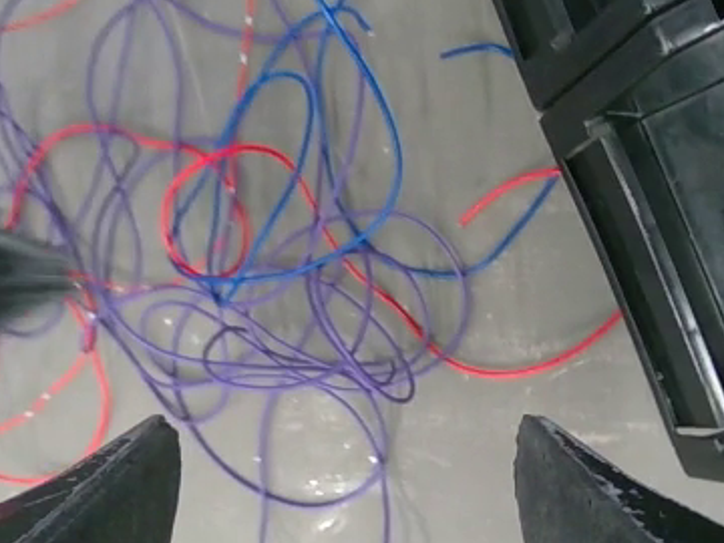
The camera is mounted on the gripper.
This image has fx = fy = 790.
Looking through the camera, the spot at pixel 521,93 is about 27.9 cm away.
From the viewpoint of this photo, the spot at pixel 336,109 is 30.9 cm away.
The distance between the camera and the spot at pixel 61,196 comes out to 37.2 cm.
The distance between the camera and the spot at pixel 664,131 comes out to 25.6 cm.
